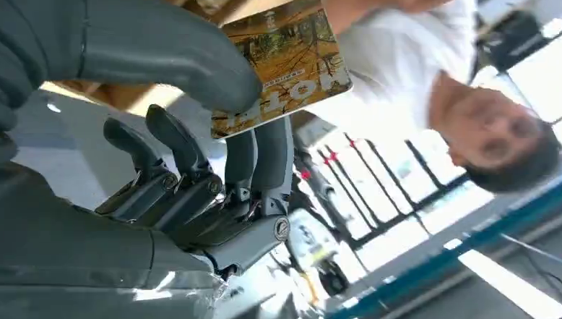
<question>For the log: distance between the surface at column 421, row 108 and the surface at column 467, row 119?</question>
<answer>9.8 cm</answer>
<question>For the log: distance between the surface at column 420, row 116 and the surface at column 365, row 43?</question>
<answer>21.0 cm</answer>
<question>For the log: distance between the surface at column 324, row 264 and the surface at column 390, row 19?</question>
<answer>150.2 cm</answer>
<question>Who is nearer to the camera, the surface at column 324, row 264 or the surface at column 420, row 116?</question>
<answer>The surface at column 420, row 116</answer>
